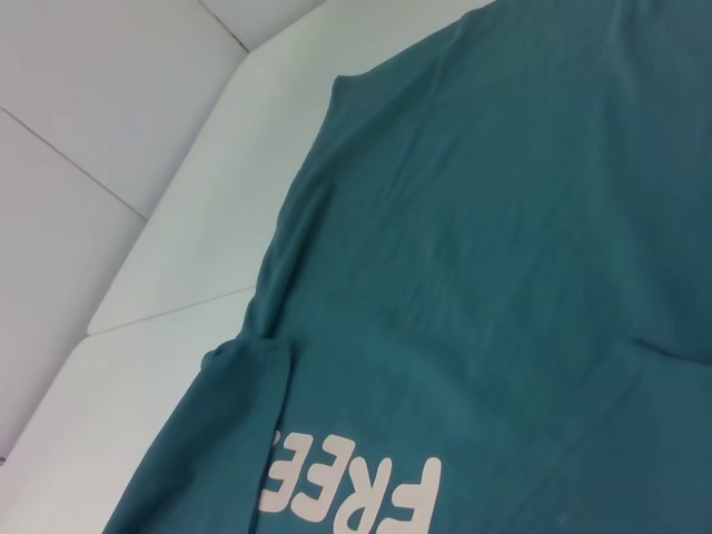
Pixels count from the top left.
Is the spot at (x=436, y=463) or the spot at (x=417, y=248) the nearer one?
That's the spot at (x=436, y=463).
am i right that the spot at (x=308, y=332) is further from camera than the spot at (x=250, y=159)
no
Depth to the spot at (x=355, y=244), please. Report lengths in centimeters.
Close to 55.8 centimetres.
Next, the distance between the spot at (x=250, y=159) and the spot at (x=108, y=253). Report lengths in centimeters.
Straight line: 26.2 centimetres.
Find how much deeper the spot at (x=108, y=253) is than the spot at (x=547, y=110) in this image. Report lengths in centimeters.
The spot at (x=108, y=253) sits 47.8 centimetres further back.
